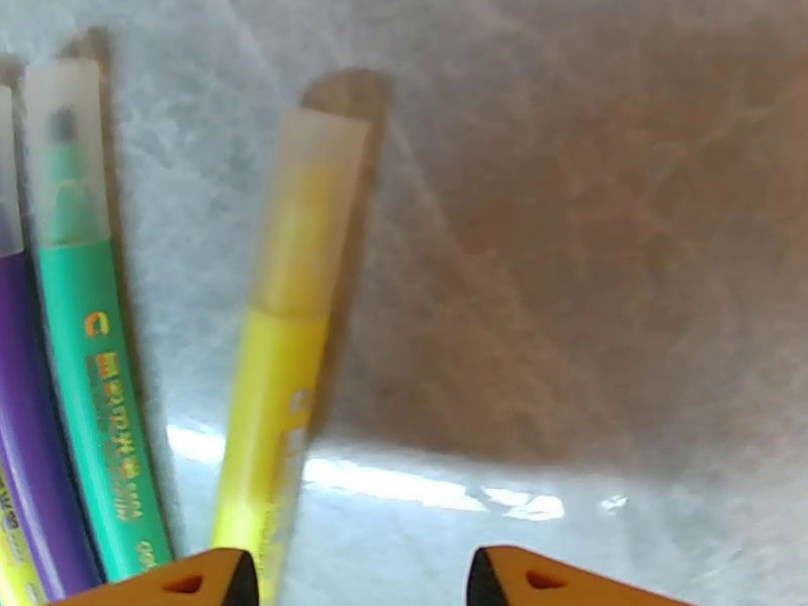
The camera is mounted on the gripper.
Suppose the yellow pen located at (319, 147) stays put and the green pen located at (62, 92) gets nudged away from it. Seen from the camera, does the green pen located at (62, 92) slide left or right? left
Which way should a wrist camera swing, left or right, to re-center its view from the green pen located at (62, 92) to the yellow pen located at (319, 147)? right
